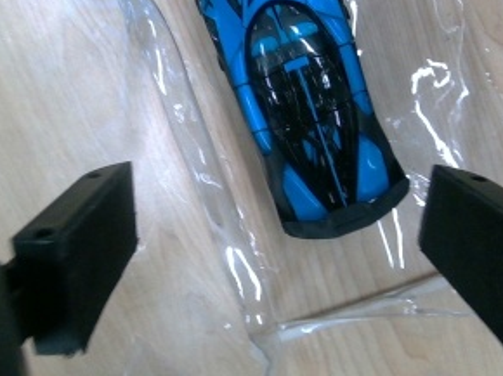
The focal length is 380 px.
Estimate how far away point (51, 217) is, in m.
0.071
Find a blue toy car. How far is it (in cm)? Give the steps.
Pixel: (269, 0)
Edges: (244, 112), (359, 68)
Apparent span = sqrt((359 - 244)^2 + (112 - 68)^2) = 123 px
Real span ≈ 6.1 cm
Depth = focal length * real span / apparent span = 380 * 6.1 / 123 = 18.8 cm
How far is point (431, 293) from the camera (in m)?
0.246
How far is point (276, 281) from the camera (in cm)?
24.0
